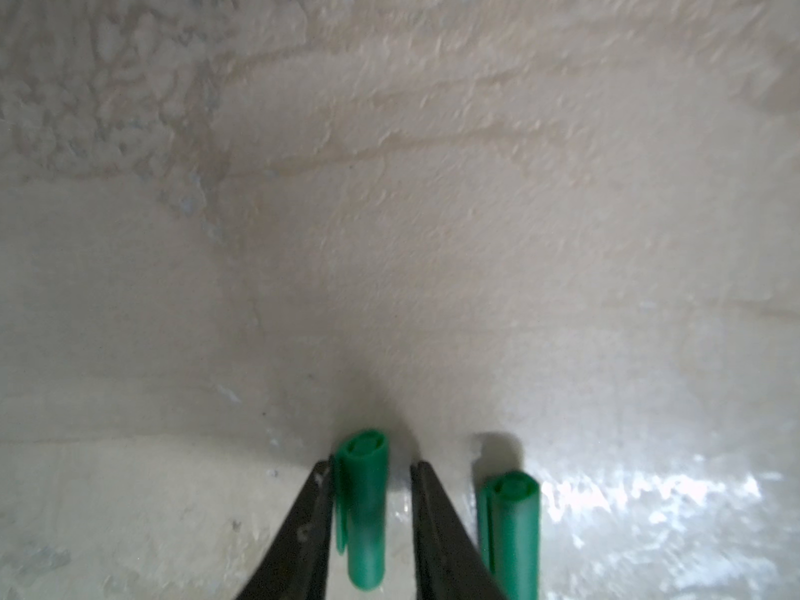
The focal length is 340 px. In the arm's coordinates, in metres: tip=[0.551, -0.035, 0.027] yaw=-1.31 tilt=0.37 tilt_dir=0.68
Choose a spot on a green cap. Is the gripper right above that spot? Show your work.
Green cap: pixel (363, 508)
Where the gripper would land: (376, 481)
Gap right in the image ≈ -0.002 m
Gap up in the image ≈ -0.005 m
Image right, in the arm's axes = (cos(yaw), sin(yaw)) = (cos(-1.31), sin(-1.31)) = (0.258, -0.966)
Image up, in the arm's axes = (-sin(yaw), cos(yaw)) = (0.966, 0.258)
Move = gap right · image right + gap up · image up = -0.002 · (0.258, -0.966) + (-0.005) · (0.966, 0.258) = (-0.005, 0.001) m
New position = tip + move = (0.551, -0.035) + (-0.005, 0.001) = (0.546, -0.034) m
Length of the move = √((-0.005)² + 0.001²) = 0.005 m
Lined up (within 0.02 m)? 0.005 < 0.02, so yes
